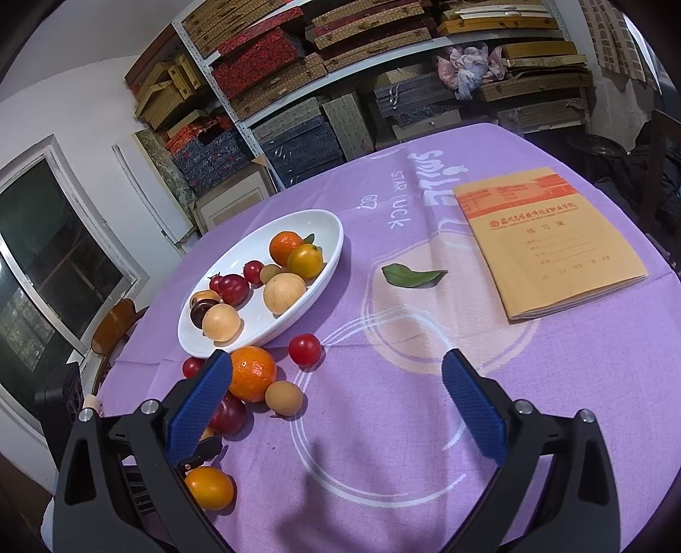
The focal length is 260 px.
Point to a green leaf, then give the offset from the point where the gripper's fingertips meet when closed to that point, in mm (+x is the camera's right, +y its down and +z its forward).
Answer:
(411,275), offset (65, -40, 99)

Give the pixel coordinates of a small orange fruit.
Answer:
[210,487]

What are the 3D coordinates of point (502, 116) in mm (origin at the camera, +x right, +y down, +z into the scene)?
(768, -758, 855)

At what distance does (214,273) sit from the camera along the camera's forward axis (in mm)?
398

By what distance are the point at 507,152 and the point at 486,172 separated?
0.087 metres

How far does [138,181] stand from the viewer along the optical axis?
1.187 metres

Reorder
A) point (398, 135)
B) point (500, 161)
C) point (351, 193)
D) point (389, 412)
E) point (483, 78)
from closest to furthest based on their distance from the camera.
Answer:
point (389, 412), point (500, 161), point (351, 193), point (483, 78), point (398, 135)

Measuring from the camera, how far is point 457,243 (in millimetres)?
235

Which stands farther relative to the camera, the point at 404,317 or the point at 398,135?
the point at 398,135

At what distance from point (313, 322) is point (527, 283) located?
0.635ft

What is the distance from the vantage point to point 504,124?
875 mm

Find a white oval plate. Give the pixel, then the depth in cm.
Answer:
[328,264], 24.5 cm

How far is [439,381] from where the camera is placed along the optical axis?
0.497ft

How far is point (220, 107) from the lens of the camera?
1.545 meters

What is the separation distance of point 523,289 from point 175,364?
0.417 m

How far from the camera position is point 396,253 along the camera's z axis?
27.2cm

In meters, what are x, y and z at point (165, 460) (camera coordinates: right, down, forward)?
(-0.043, 0.045, 0.043)

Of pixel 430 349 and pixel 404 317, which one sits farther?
pixel 404 317

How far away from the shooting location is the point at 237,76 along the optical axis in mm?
910

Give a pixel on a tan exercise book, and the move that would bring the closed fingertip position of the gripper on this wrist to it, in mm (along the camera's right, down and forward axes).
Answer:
(549, 243), offset (187, -69, 44)

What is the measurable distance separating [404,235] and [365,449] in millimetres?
224
